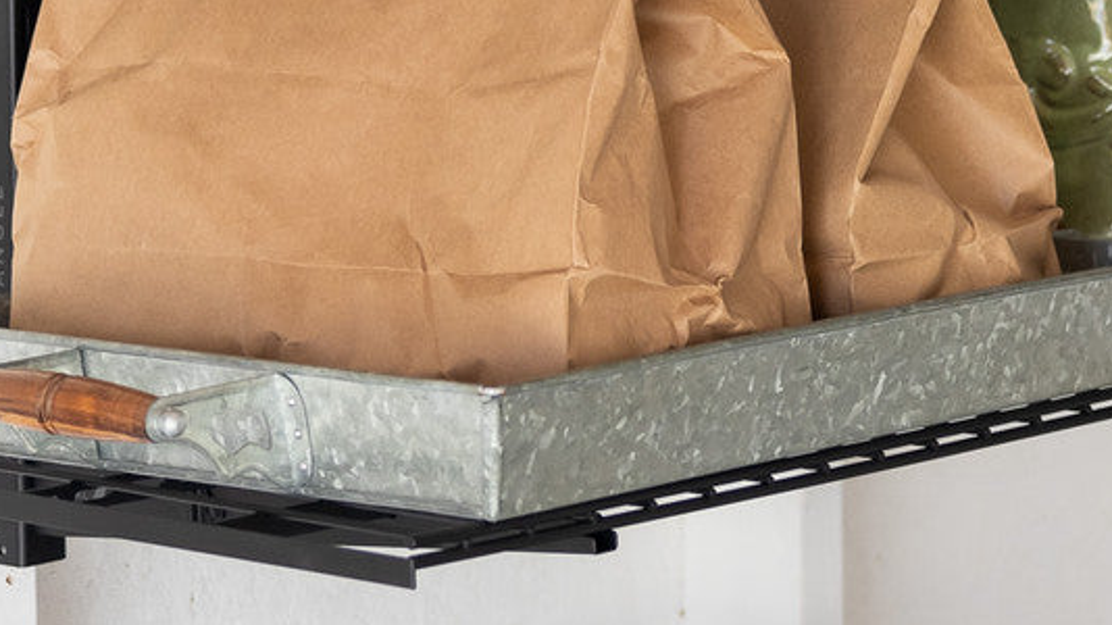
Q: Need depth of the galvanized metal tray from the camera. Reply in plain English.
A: Approximately 201cm.
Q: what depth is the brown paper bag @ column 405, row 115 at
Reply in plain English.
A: Depth: 210cm.
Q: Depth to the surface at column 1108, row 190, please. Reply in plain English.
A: 237cm from the camera.
